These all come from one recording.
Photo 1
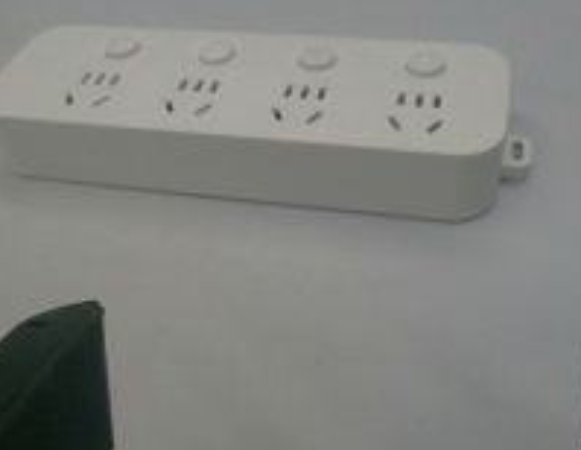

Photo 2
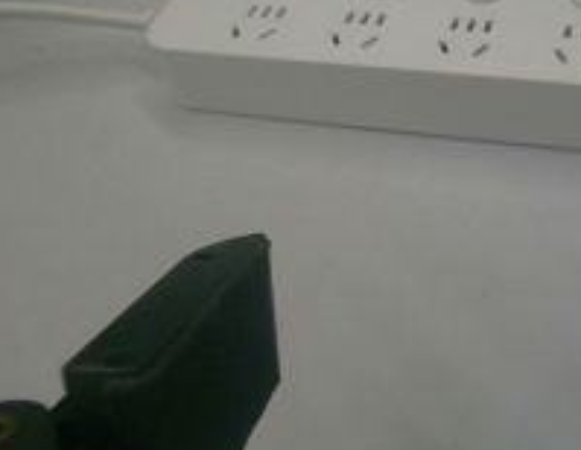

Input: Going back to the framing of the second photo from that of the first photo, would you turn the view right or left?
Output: Left.
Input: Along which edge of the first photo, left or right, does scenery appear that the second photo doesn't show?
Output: Right.
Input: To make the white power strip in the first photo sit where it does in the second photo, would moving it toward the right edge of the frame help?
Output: Yes.
